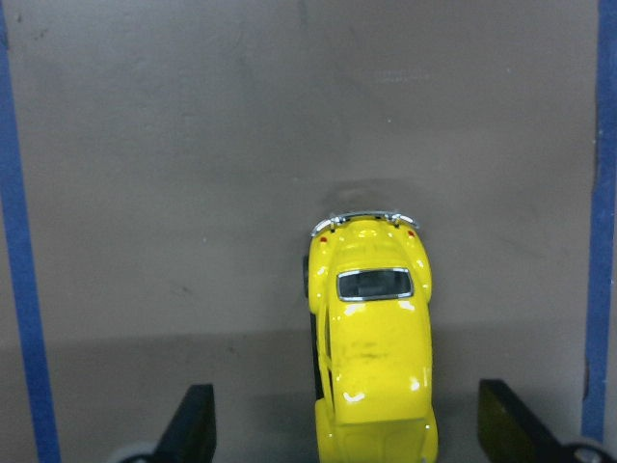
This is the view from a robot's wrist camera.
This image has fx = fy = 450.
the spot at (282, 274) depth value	18.6cm
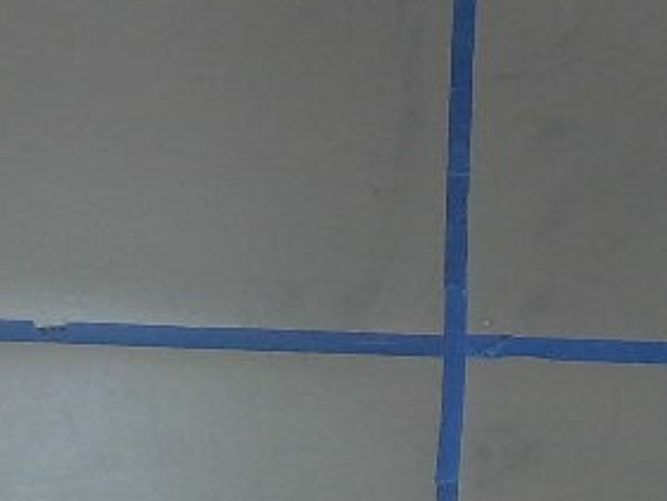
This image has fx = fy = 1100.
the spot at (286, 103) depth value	50.6cm
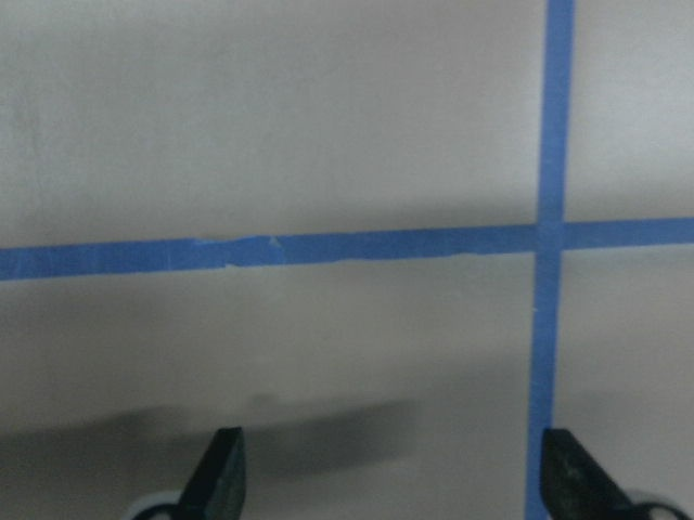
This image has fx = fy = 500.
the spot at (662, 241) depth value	19.5cm
